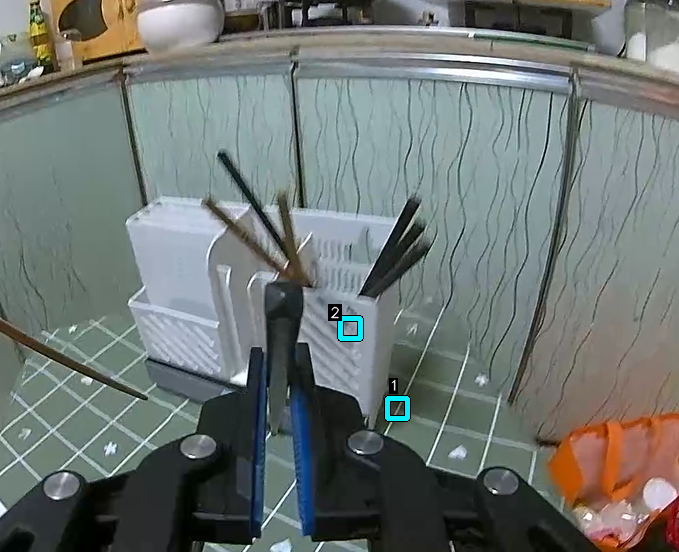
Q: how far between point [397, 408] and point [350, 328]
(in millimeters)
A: 151
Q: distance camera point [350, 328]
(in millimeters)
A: 315
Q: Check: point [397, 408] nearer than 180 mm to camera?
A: No
